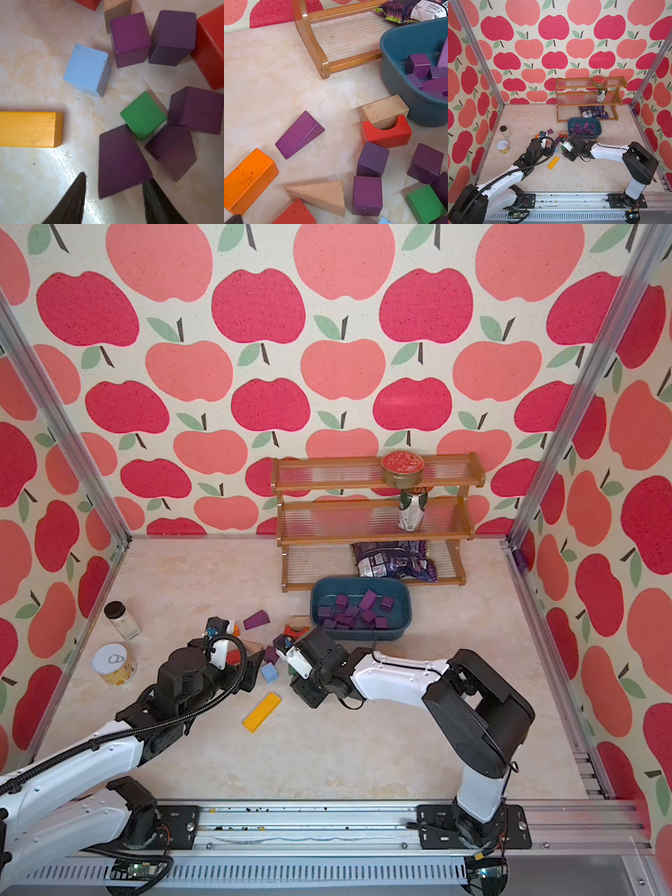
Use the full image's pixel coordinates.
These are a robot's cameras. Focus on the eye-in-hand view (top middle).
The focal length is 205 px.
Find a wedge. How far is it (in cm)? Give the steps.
Pixel: (298, 134)
Opposite edges: (281, 153), (315, 120)
Size in the image = sqrt((315 - 281)^2 + (153 - 120)^2) = 47 px
Actual size: about 5.9 cm
Distance = focal length * actual size / size in the image = 205 * 5.9 / 47 = 25.7 cm
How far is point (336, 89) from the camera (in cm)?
33.9
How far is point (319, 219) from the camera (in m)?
0.22
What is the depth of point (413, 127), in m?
0.29
